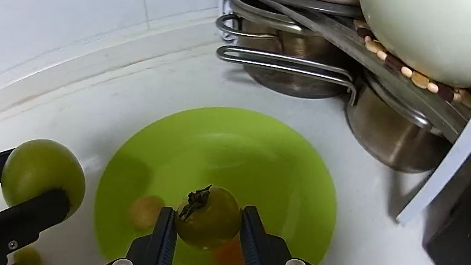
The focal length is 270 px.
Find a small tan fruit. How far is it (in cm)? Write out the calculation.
Position in the image: (145, 211)
Edges: (135, 228), (153, 195)
Span in pixels = √((153 − 135)² + (228 − 195)²) = 38 px
True span ≈ 3.2 cm
Depth = focal length × true span / span in pixels = 270 × 3.2 / 38 = 22.7 cm
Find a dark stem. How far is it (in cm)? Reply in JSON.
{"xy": [199, 198], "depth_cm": 10.8}
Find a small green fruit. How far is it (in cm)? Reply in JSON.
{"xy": [27, 259], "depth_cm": 19.0}
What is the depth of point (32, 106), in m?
0.38
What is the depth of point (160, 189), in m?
0.26
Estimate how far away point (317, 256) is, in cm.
18.8
